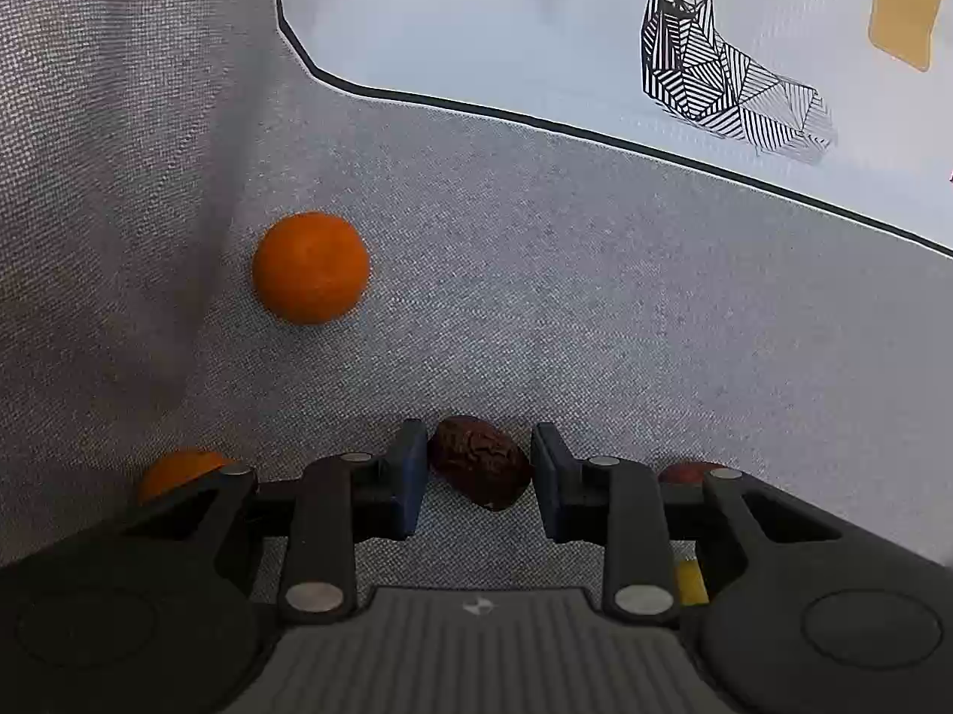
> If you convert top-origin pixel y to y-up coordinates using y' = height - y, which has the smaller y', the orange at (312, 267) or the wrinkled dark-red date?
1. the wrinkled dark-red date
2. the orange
1
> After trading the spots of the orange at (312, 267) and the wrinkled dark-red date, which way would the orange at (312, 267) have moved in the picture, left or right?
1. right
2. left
1
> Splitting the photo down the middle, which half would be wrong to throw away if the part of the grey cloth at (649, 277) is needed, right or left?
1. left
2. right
2
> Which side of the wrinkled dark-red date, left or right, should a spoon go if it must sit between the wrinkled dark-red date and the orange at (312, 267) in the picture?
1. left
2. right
1
